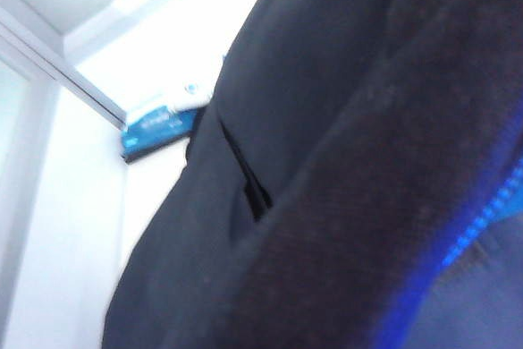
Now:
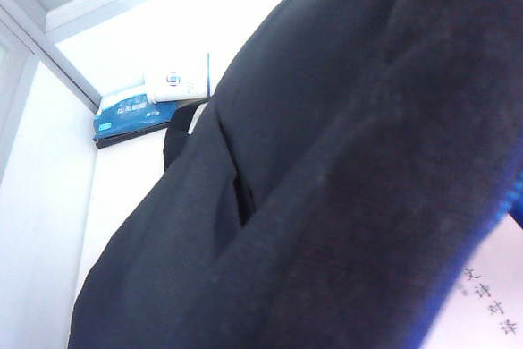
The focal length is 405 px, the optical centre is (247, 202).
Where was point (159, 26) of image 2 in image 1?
[172, 35]
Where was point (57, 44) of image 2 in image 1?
[77, 67]
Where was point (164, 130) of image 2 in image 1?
[188, 139]
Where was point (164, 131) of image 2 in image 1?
[187, 140]
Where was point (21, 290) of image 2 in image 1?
[62, 313]
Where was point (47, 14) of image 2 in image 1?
[64, 40]
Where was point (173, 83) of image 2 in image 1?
[193, 91]
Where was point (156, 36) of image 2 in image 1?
[170, 45]
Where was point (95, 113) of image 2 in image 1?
[122, 130]
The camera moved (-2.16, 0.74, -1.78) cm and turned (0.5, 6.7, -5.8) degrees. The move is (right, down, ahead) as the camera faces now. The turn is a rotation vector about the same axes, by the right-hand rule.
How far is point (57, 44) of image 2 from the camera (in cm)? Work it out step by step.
In image 1: (77, 67)
Lens distortion: small
Corrected for the turn = (77, 67) rotated by (-0.5, -6.7, 5.8) degrees = (34, 44)
Parallax in x = 34 - 57 = -23 px
Pixels from centre = 34 - 247 = -213 px
Depth = (focal length * move right - pixels from centre * move ahead) / parallax = (405 * (-2.16) - (-213) * (-1.78)) / (-23) = (-874.8 - 379.14) / (-23) = -1253.94 / (-23) = 54.5 cm
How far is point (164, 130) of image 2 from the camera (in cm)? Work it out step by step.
In image 1: (188, 139)
Lens distortion: small
Corrected for the turn = (188, 139) rotated by (-0.5, -6.7, 5.8) degrees = (145, 133)
Parallax in x = 145 - 164 = -19 px
Pixels from centre = 145 - 247 = -102 px
Depth = (focal length * move right - pixels from centre * move ahead) / parallax = (405 * (-2.16) - (-102) * (-1.78)) / (-19) = (-874.8 - 181.56) / (-19) = -1056.36 / (-19) = 55.6 cm
